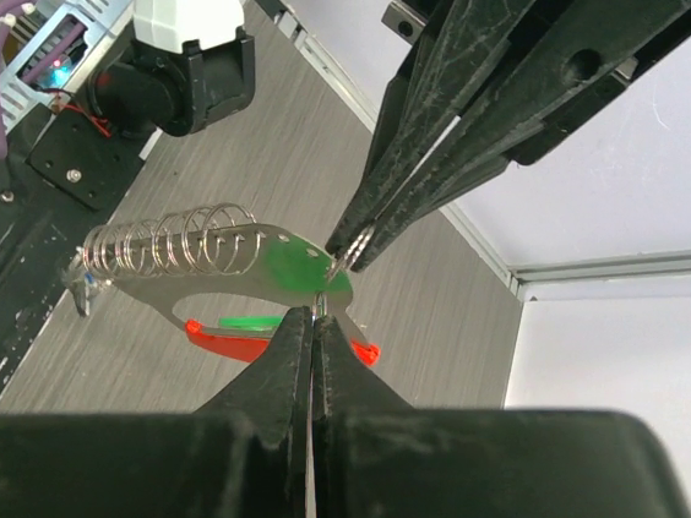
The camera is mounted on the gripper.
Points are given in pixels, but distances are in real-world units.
**Question:** How far is it from the spot at pixel (558, 353) over to the spot at pixel (455, 285)?
**Answer:** 251 millimeters

**Question:** distance from camera to the spot at pixel (442, 175)?
**Answer:** 146 millimeters

**Question:** Give the depth of the spot at pixel (25, 187) relative to the camera.
**Answer:** 400 millimeters

